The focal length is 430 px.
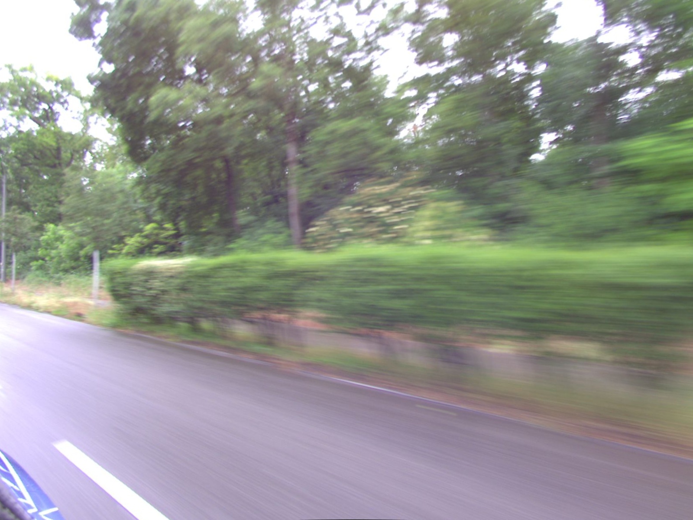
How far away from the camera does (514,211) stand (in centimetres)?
1343

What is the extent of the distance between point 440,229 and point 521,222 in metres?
3.69

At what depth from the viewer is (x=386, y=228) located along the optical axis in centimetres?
1407

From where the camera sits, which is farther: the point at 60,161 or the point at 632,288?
the point at 60,161

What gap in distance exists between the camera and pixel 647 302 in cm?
364

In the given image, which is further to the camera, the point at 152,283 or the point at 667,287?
the point at 152,283

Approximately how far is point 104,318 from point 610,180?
15356 millimetres

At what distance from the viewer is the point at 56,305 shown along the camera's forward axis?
15877mm

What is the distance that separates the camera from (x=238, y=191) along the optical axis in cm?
2448

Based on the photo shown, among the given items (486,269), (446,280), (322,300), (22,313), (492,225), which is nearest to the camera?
(486,269)

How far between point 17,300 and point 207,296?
15.7 metres

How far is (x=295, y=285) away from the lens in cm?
674

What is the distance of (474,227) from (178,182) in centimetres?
1359

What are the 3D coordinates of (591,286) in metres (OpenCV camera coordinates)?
(2.26, 0.23, 3.92)

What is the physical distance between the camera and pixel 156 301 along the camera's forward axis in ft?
33.5

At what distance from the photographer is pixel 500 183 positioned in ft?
48.3

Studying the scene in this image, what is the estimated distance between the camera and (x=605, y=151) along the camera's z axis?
12502mm

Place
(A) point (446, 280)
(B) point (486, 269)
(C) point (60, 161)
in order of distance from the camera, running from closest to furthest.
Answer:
1. (B) point (486, 269)
2. (A) point (446, 280)
3. (C) point (60, 161)

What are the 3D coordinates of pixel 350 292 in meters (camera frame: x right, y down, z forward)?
(0.05, 0.43, 5.86)

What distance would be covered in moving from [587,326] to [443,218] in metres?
8.33

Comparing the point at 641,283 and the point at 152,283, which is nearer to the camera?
the point at 641,283

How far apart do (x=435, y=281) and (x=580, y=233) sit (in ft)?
26.7

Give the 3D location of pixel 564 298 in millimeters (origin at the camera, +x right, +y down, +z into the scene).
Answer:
(2088, 358, 4096)
